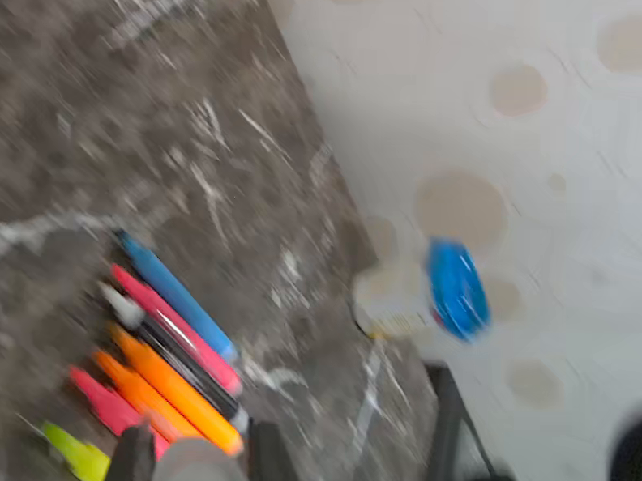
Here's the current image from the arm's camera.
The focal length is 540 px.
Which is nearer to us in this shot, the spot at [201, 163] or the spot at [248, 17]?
the spot at [201, 163]

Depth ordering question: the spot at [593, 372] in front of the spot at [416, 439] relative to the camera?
no

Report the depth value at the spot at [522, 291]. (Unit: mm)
771 millimetres

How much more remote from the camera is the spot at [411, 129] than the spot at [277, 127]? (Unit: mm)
158 millimetres

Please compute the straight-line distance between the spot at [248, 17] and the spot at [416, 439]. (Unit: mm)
472 millimetres

